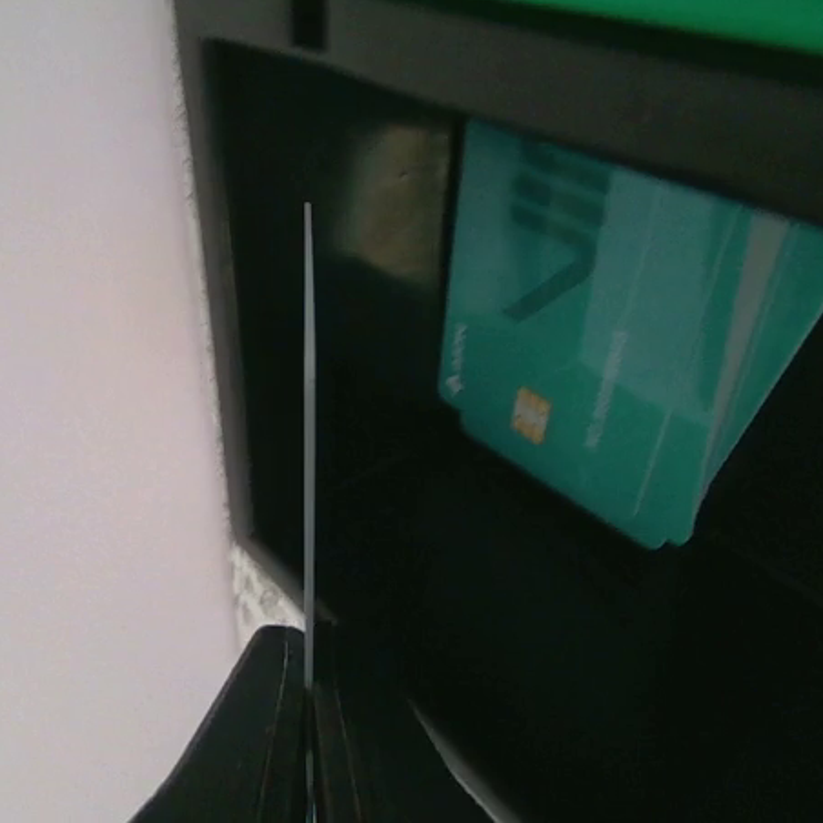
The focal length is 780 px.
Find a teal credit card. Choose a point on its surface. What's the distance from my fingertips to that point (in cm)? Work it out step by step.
Where the fingertips would meet: at (321, 671), depth ≈ 9.5 cm
Teal credit card: at (641, 294), depth ≈ 13.5 cm
Ahead = object depth - fingertip depth = 13.5 - 9.5 = 4.0 cm
Right of the fingertips ≈ 5.6 cm
Down from the fingertips ≈ -5.1 cm
Distance = sqrt(ahead^2 + right^2 + down^2) = sqrt(4.0^2 + 5.6^2 + (-5.1)^2) = 8.6 cm
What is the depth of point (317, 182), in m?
0.133
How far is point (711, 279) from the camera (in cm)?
12.5
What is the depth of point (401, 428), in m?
0.178
